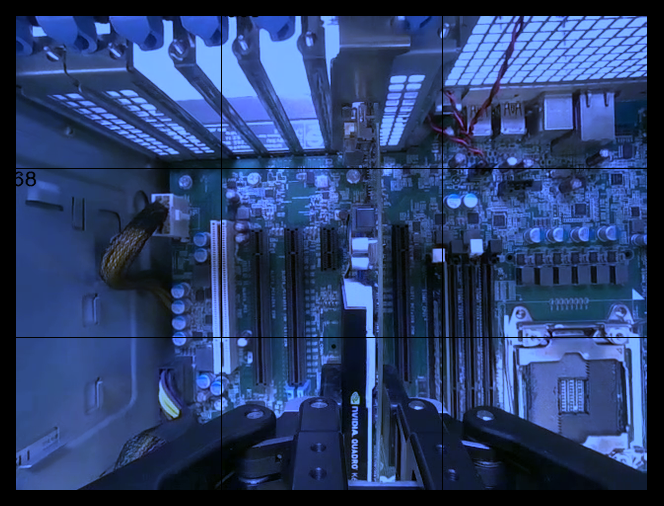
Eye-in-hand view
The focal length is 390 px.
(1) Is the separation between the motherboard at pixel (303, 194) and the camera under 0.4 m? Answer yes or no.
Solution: Yes.
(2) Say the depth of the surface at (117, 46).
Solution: Looks like 0.118 m.
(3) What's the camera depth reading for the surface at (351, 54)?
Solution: Close to 0.118 m.
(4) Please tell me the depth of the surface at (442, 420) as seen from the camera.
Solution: Estimated at 0.111 m.
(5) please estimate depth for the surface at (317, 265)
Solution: Estimated at 0.225 m.
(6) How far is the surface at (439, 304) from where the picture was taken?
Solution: The depth is 0.221 m.
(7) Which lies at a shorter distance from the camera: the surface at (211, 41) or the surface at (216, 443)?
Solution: The surface at (216, 443), I think.
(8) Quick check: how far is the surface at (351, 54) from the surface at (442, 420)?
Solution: It's about 0.112 m.
